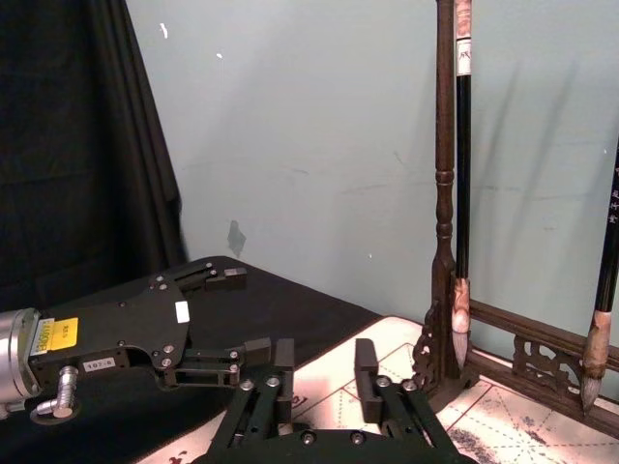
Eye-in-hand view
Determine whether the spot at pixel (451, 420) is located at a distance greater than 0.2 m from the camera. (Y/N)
Y

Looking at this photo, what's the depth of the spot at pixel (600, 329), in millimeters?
210 mm

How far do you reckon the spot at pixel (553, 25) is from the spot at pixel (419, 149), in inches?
6.0 in

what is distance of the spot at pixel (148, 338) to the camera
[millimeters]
253 mm

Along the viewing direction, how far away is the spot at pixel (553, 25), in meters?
0.290 m

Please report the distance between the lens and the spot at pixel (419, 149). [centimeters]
40.4 cm

